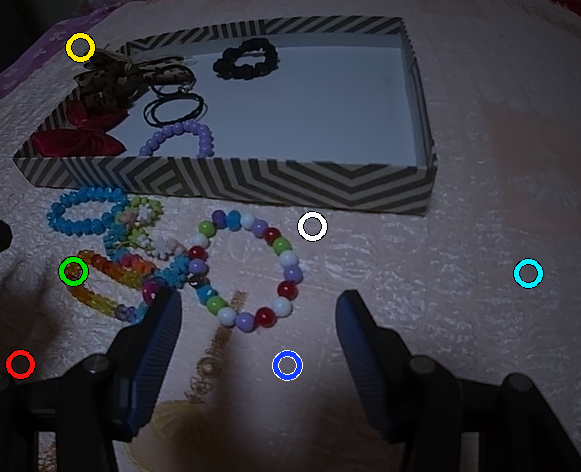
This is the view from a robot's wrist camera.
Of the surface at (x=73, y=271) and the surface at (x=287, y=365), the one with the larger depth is the surface at (x=73, y=271).
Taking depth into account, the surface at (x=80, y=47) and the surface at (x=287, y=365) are 67.8 cm apart.
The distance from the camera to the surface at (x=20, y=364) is 15.6 cm.
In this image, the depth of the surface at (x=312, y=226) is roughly 19.8 cm.
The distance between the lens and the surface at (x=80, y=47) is 50.9 cm.
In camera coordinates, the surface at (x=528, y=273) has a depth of 16.0 cm.
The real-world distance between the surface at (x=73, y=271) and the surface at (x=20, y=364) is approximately 7.3 cm.
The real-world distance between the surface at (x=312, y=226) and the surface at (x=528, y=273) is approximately 12.9 cm.
